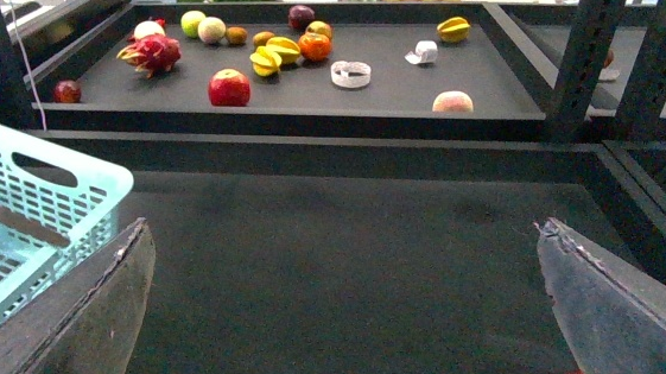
- Please check if the dragon fruit at (152, 54)'s width goes beyond 6 in. (yes/no)
- no
- Length of the dragon fruit at (152, 54) (longest side)? In inches, please.
- 5.2 in
